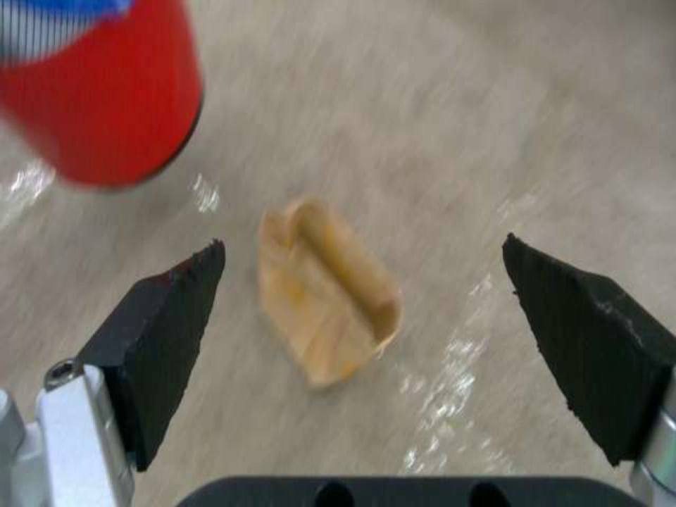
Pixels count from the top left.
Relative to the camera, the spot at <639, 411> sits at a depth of 6.9 cm.
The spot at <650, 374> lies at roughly 6.8 cm from the camera.
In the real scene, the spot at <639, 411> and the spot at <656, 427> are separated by 0.4 cm, point to point.
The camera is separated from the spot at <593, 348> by 8.1 cm.
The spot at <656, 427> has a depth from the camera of 6.8 cm.
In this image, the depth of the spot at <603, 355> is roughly 7.8 cm.
